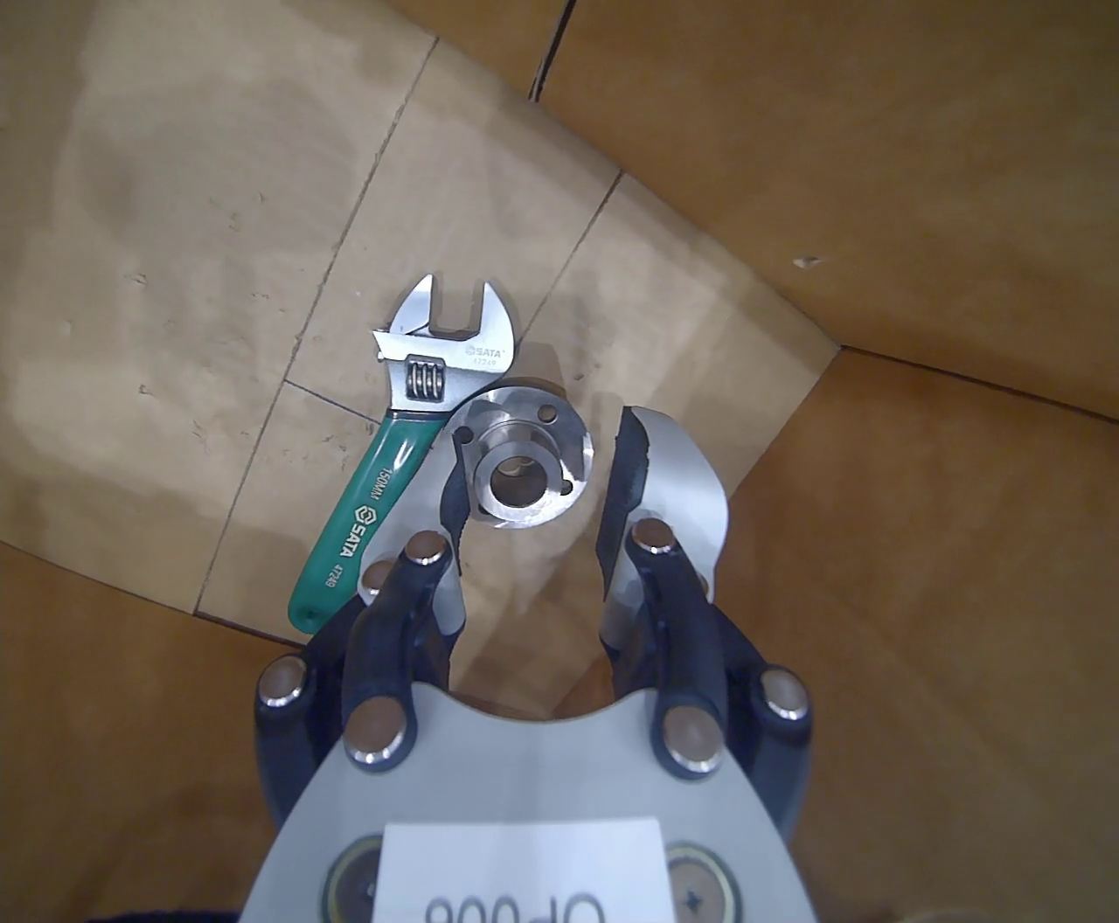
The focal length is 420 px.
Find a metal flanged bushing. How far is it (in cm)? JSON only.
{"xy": [526, 443], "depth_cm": 13.2}
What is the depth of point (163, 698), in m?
0.13
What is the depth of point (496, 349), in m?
0.13
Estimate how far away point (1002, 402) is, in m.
0.10
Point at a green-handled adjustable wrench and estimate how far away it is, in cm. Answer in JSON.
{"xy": [433, 373], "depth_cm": 13.2}
